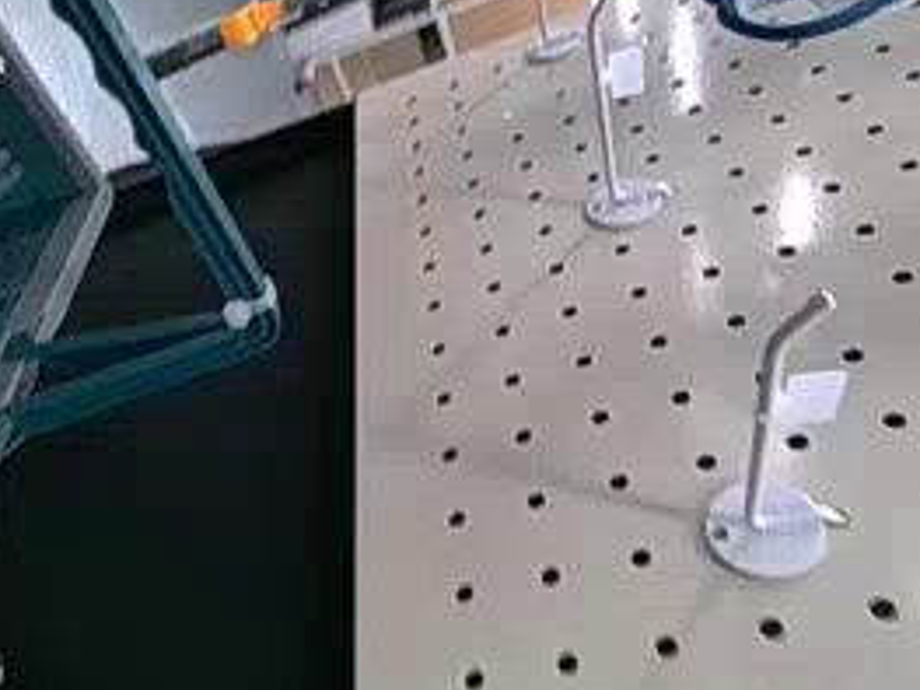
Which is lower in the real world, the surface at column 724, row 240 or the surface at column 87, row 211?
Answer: surface at column 724, row 240
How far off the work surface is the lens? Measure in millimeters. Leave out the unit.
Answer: 229
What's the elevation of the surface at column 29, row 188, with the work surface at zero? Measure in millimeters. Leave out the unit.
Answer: 90
